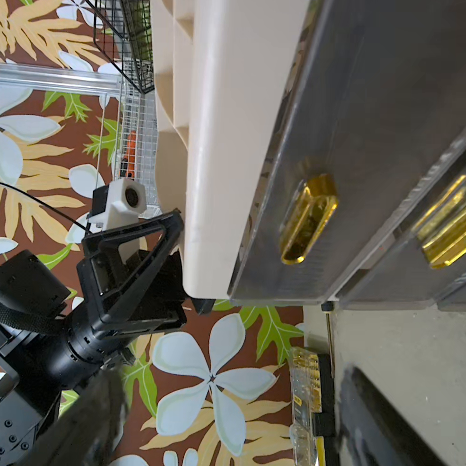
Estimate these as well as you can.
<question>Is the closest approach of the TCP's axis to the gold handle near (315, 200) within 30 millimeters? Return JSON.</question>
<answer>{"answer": false}</answer>
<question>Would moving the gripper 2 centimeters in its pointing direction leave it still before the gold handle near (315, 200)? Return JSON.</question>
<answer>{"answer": true}</answer>
